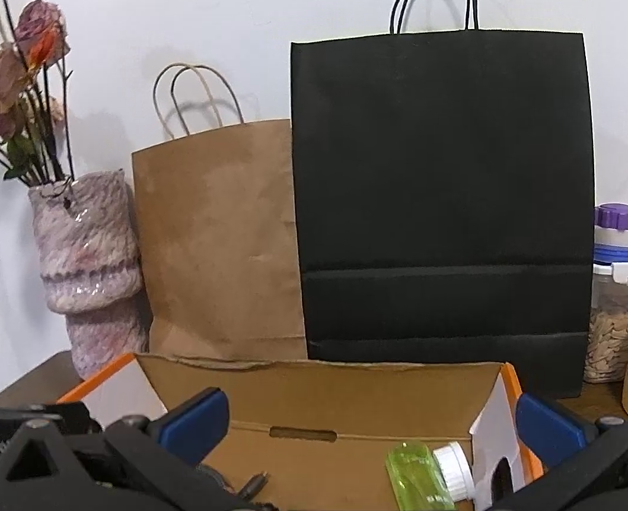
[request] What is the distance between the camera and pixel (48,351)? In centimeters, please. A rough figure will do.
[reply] Looks like 65 centimeters.
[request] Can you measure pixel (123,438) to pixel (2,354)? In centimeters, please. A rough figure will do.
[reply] Around 86 centimeters.
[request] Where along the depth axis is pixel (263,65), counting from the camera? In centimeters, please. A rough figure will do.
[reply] The depth is 46 centimeters.
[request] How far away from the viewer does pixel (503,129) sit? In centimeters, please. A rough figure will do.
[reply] It's 32 centimeters away.
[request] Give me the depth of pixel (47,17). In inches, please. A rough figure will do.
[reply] About 12 inches.
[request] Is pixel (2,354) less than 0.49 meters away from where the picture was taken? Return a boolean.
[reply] false
